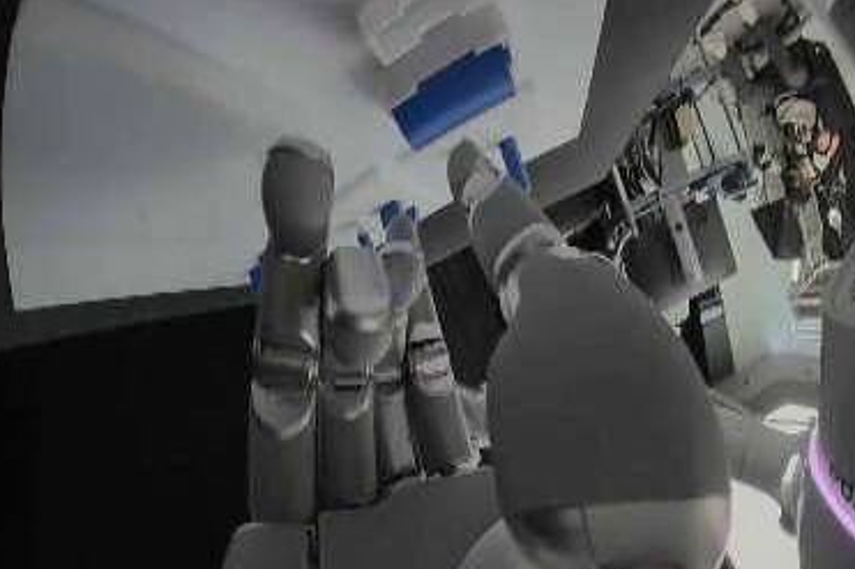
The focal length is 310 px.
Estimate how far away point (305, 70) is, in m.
0.114
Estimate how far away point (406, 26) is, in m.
0.116
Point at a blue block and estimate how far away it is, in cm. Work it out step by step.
Pixel: (455, 111)
Edges: (443, 69), (470, 117)
Size in pixels = √((470 - 443)² + (117 - 69)²) = 55 px
Physical size ≈ 2.3 cm
Distance = focal length · physical size / size in pixels = 310 · 2.3 / 55 = 13.0 cm
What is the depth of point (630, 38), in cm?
19.0
